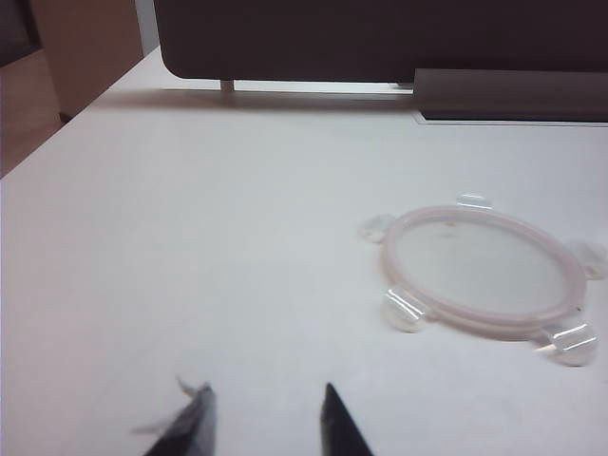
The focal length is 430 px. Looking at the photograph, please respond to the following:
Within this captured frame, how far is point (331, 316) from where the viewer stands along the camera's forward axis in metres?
0.31

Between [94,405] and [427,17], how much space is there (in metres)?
0.68

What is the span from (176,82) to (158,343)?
63.3 centimetres

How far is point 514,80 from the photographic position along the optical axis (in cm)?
72.3

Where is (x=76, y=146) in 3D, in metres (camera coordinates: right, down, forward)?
(-0.294, -0.103, 0.540)

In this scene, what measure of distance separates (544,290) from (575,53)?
1.915ft

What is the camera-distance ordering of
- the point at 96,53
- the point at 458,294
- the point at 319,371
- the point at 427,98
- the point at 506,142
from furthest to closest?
the point at 96,53 → the point at 427,98 → the point at 506,142 → the point at 458,294 → the point at 319,371

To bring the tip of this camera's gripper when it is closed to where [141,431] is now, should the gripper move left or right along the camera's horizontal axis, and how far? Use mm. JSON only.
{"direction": "left", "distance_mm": 82}

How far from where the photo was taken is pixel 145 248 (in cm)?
36.8

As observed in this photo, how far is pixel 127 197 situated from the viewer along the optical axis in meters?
0.44

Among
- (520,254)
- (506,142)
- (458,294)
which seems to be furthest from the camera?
(506,142)

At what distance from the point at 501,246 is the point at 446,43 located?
0.46 meters

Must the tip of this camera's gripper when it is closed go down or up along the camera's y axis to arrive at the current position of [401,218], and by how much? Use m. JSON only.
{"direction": "up", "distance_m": 0.049}

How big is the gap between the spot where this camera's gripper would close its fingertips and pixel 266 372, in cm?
17.9

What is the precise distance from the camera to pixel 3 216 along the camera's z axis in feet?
1.33

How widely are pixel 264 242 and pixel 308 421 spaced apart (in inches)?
6.83

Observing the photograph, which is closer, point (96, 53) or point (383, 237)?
point (383, 237)

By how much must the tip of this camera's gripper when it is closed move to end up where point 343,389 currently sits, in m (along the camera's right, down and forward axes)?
(0.028, 0.058, 0.162)

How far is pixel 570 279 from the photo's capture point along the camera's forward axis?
34.3cm

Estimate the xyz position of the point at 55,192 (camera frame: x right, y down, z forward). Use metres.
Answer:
(-0.262, -0.038, 0.443)

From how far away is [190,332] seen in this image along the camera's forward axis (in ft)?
0.95

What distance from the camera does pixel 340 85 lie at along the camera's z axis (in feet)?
2.67

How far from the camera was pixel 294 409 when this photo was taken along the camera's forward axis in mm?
245

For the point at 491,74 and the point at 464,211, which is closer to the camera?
the point at 464,211

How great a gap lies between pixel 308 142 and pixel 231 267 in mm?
275

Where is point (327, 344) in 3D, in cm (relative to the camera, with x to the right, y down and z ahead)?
(1.0, 7.6, 28.6)

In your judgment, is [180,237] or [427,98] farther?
[427,98]
